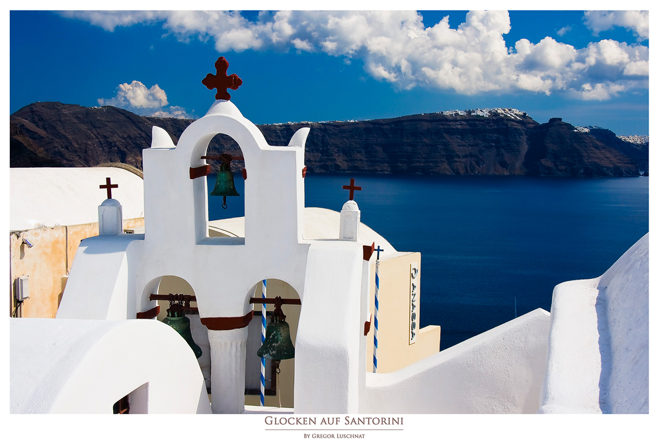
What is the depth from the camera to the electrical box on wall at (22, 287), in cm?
796.5
